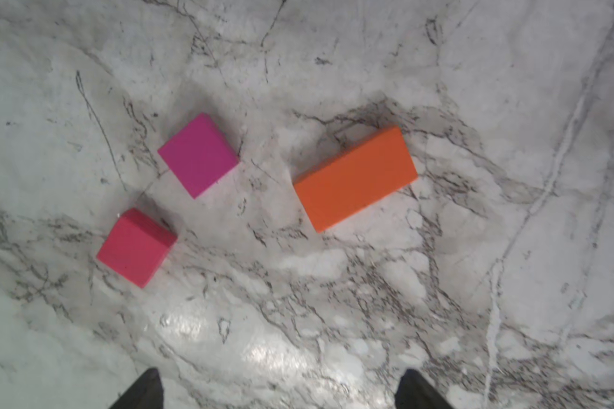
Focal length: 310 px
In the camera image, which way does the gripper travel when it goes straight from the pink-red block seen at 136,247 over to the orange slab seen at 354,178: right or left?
right
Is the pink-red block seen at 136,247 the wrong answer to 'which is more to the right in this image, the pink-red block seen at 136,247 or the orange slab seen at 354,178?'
yes
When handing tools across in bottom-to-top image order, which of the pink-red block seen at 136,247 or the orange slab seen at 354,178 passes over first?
the pink-red block
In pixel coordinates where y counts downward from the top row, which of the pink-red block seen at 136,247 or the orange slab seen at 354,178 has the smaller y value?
the orange slab
